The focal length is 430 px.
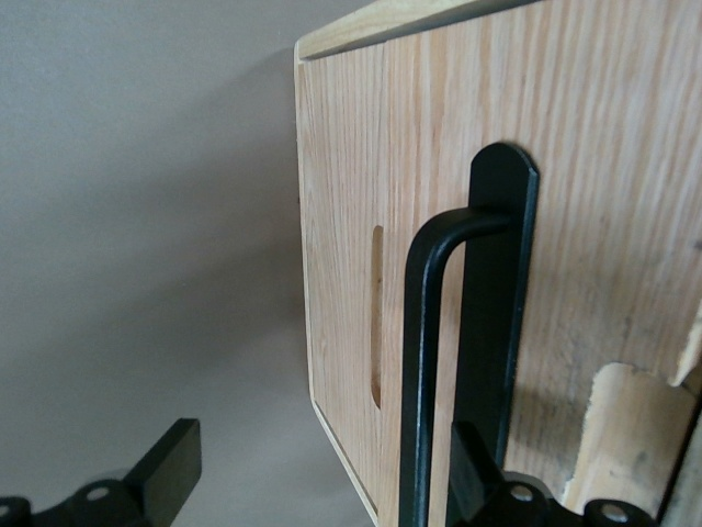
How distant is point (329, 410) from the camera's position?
1.274 feet

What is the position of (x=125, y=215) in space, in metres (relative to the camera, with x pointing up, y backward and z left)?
(0.041, -0.321, 0.173)

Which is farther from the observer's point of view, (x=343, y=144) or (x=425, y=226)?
(x=343, y=144)

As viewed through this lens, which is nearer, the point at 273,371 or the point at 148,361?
the point at 148,361

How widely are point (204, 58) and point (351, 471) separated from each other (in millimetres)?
345

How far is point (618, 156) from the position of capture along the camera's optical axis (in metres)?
0.105

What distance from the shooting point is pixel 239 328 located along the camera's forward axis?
390 mm

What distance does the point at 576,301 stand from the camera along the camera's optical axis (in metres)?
0.123

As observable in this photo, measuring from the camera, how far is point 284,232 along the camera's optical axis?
377 mm

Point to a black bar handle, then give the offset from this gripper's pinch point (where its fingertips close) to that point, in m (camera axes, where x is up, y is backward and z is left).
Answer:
(422, 363), offset (0.021, 0.023, -0.035)

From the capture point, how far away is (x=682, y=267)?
96mm

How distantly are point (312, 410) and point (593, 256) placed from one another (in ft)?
1.280

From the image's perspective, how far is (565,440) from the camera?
136mm

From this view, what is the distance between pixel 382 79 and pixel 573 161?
118mm

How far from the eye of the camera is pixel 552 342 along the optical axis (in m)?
0.134

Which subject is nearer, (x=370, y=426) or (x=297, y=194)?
(x=370, y=426)

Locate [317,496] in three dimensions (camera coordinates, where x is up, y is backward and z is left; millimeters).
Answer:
(-271, -504, 44)

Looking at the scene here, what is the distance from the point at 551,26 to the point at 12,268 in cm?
35.8
